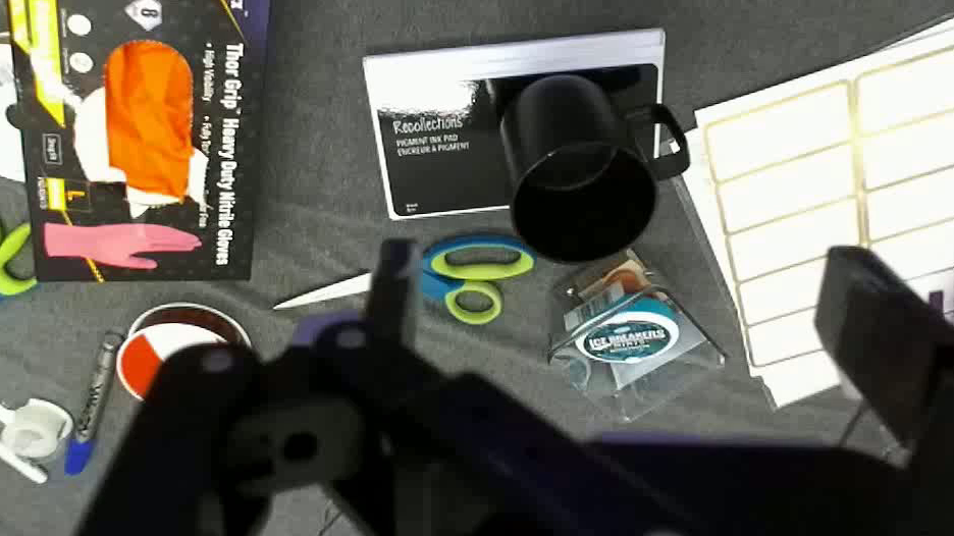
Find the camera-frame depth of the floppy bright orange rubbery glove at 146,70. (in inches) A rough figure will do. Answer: approx. 16 inches
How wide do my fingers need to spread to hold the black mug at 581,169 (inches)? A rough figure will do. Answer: approx. 4 inches
